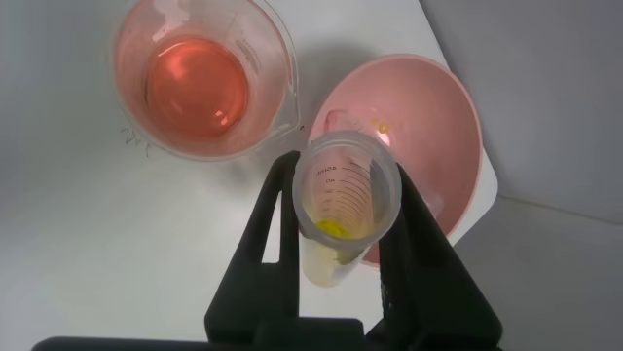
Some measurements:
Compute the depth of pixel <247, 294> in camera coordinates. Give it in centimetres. 7.0 centimetres.
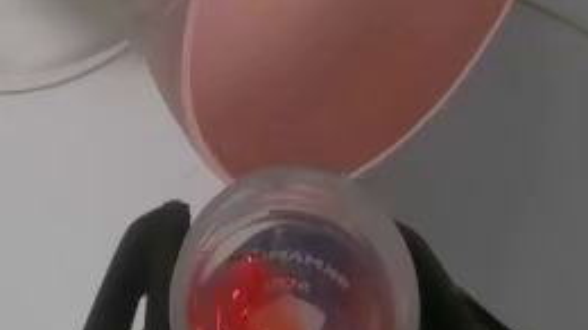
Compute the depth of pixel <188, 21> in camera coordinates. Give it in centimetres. 18.1 centimetres.
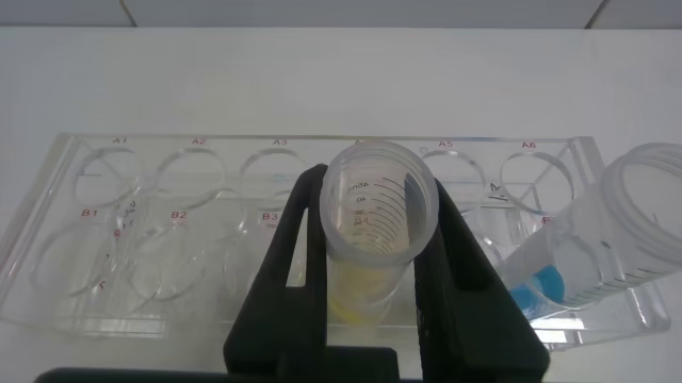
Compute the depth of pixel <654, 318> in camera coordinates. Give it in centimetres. 18.1 centimetres.
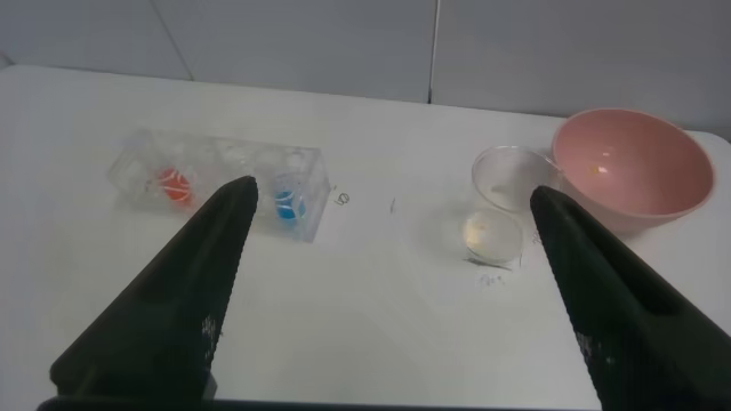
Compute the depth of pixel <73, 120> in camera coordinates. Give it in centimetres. 59.7 centimetres.
